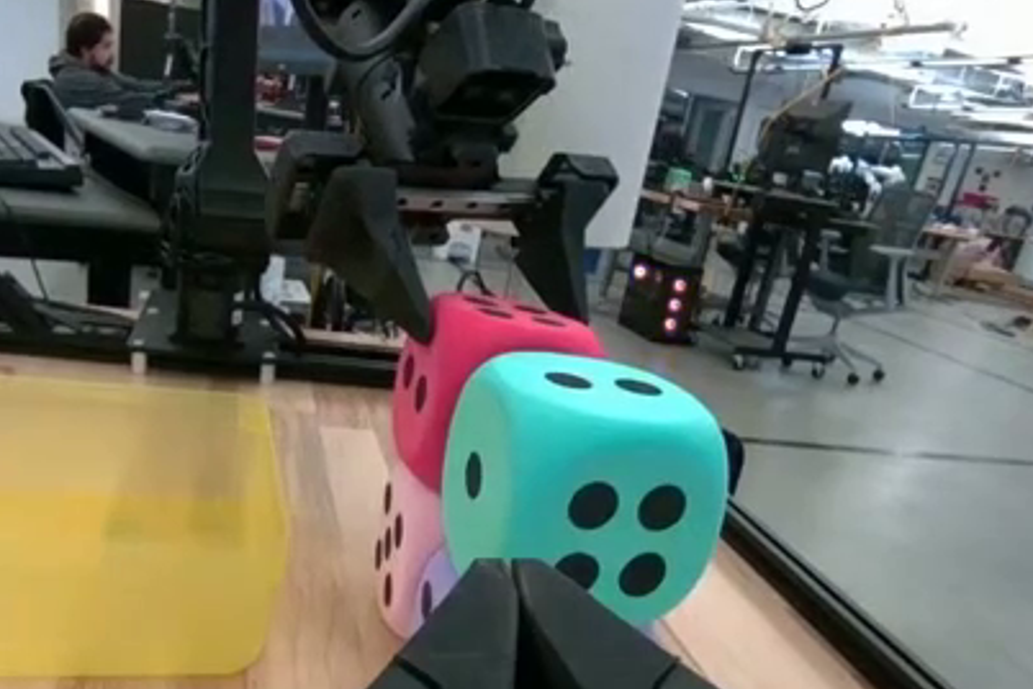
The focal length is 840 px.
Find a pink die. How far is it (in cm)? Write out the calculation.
Pixel: (409, 543)
Edges: (395, 630), (421, 480)
Apparent size = sqrt((421 - 395)**2 + (630 - 480)**2) = 152 px
Actual size ~ 7.1 cm
Distance = focal length * actual size / apparent size = 840 * 7.1 / 152 = 39.2 cm
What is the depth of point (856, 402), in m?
4.26
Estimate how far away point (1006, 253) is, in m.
5.10
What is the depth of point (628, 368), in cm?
31.3
